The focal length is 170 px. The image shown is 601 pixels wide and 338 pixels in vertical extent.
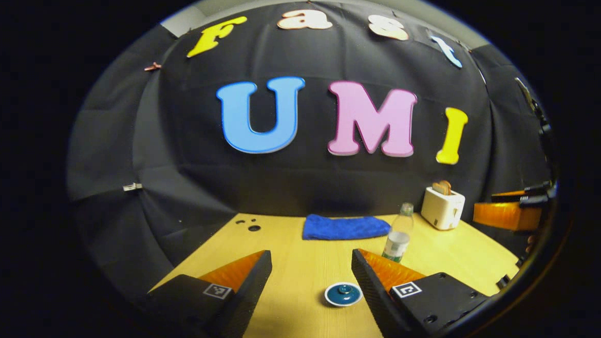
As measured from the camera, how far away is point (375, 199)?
0.639m

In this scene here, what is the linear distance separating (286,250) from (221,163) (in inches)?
18.02

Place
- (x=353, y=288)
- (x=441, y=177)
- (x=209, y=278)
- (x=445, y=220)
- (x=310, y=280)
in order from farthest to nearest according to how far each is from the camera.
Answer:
(x=441, y=177)
(x=445, y=220)
(x=310, y=280)
(x=353, y=288)
(x=209, y=278)

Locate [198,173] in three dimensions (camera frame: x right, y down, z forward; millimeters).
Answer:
(-460, 14, 642)

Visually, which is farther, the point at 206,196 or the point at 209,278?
the point at 206,196

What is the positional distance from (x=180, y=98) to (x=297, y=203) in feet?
2.491

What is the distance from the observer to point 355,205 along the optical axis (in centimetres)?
65.5

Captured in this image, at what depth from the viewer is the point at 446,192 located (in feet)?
1.591

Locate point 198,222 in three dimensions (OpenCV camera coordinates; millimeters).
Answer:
(-528, 298, 681)

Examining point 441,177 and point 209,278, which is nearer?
point 209,278

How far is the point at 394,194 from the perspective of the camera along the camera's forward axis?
2.054ft

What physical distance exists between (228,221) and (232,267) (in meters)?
0.692

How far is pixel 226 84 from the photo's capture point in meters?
0.517

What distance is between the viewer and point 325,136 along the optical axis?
22.38 inches

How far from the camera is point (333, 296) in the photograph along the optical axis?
227 millimetres

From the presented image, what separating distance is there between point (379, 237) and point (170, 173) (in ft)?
3.122

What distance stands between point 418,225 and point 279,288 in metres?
0.617

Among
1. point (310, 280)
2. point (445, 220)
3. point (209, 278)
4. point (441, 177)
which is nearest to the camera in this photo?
point (209, 278)

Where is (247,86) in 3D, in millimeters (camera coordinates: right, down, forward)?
(-194, -346, 514)

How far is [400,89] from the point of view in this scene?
0.488m

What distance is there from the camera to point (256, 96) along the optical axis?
0.529 meters

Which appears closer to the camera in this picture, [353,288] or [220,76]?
[353,288]

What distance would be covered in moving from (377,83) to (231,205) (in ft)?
2.784
